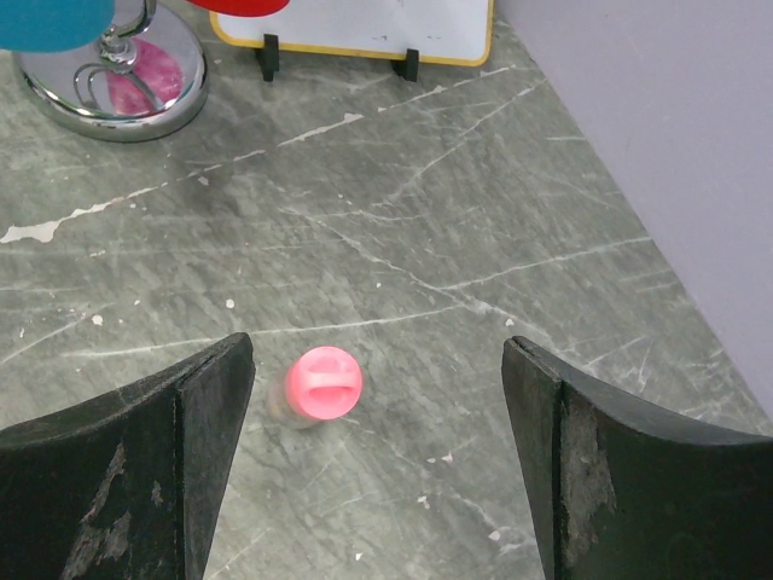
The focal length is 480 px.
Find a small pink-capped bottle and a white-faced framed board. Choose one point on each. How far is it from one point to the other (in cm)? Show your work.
Small pink-capped bottle: pixel (320, 389), depth ≈ 26.4 cm
White-faced framed board: pixel (449, 30), depth ≈ 51.2 cm
Offset in the image plane ≈ 34.9 cm
Depth offset = 51.2 − 26.4 = 24.8 cm
Distance = √(offset in the image plane² + depth offset²) = √(34.9² + 24.8²) = 42.8 cm
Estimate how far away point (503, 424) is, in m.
0.44
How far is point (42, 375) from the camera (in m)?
0.33
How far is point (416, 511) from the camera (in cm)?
39.0
